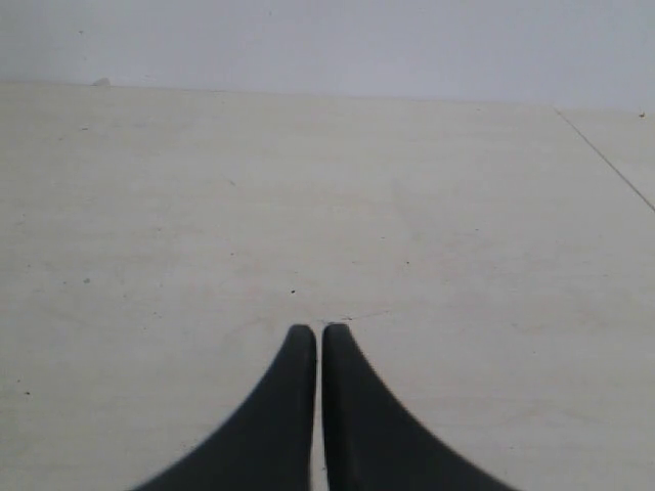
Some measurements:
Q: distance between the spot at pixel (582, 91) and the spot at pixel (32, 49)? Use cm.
72.0cm

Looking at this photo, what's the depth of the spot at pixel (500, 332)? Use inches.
14.1in

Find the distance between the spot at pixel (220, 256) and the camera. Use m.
0.403m

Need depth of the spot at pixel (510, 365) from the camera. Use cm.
33.4cm

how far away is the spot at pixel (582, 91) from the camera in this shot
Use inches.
27.5in

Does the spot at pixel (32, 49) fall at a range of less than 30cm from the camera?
No

